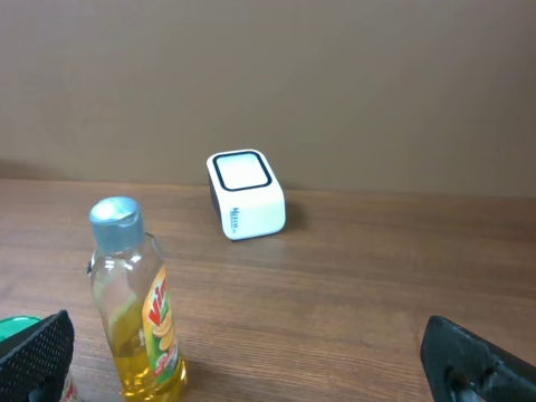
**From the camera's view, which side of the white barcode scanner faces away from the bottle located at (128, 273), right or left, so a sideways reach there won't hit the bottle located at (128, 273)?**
right

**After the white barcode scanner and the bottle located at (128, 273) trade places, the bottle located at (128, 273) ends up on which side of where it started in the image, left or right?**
right

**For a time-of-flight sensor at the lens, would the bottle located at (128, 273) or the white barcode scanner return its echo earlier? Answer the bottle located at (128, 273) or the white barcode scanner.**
the bottle

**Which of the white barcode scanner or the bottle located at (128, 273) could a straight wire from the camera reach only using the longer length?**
the white barcode scanner

